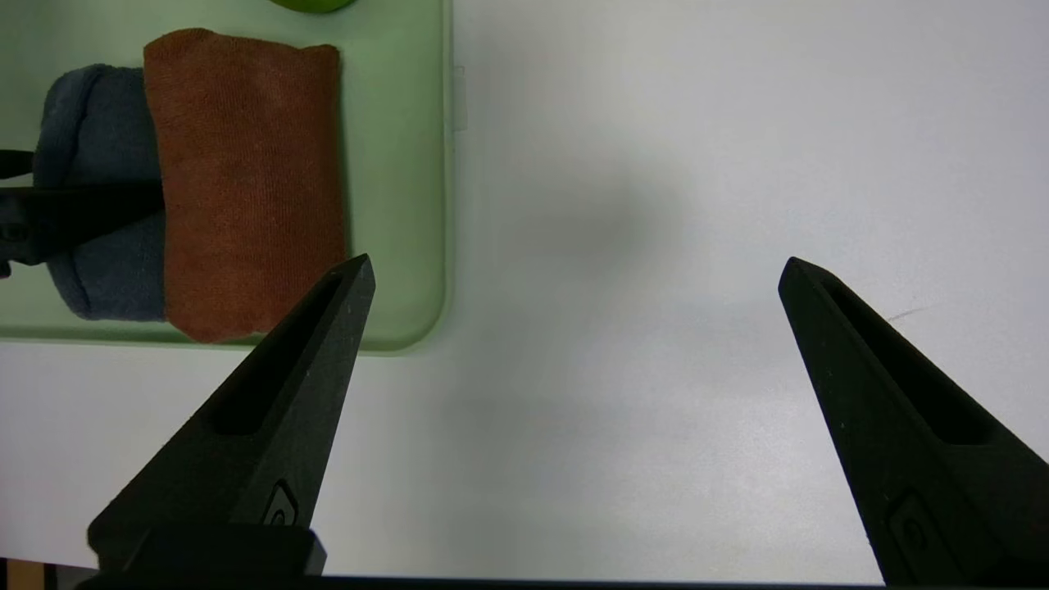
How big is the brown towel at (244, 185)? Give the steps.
Real size ≈ 13.2 cm
Edges: (240, 38), (250, 333)
Apparent size = √((250 − 240)² + (333 − 38)²) = 295 px
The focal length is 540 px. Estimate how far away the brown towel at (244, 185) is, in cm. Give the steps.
Depth = focal length × real size ÷ apparent size = 540 × 13.2 ÷ 295 = 24.2 cm
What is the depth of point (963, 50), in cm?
22.9
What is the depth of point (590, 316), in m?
0.256
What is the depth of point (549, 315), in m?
0.259
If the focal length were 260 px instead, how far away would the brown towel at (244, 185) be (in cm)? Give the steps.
Depth = focal length × real size ÷ apparent size = 260 × 13.2 ÷ 295 = 11.6 cm
